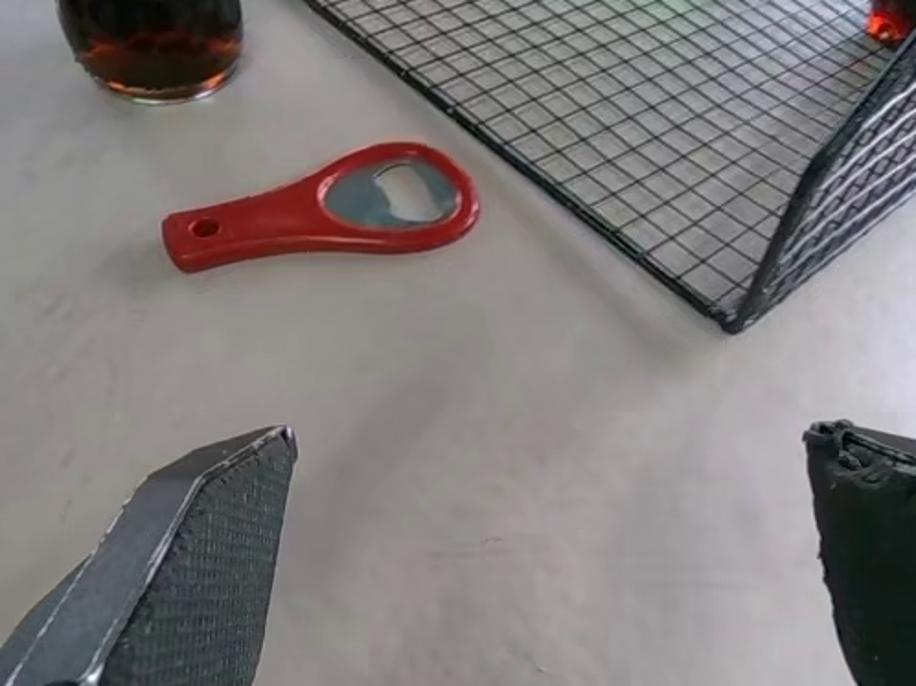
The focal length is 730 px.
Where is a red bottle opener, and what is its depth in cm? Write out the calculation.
Position in the image: (335, 208)
Opposite edges: (164, 219), (476, 190)
Size in the image = sqrt((476 - 164)^2 + (219 - 190)^2) = 313 px
Physical size: about 8.6 cm
Depth = focal length * physical size / size in the image = 730 * 8.6 / 313 = 20.1 cm
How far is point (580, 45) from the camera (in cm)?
27.6
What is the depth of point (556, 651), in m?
0.143
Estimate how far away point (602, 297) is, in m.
0.202
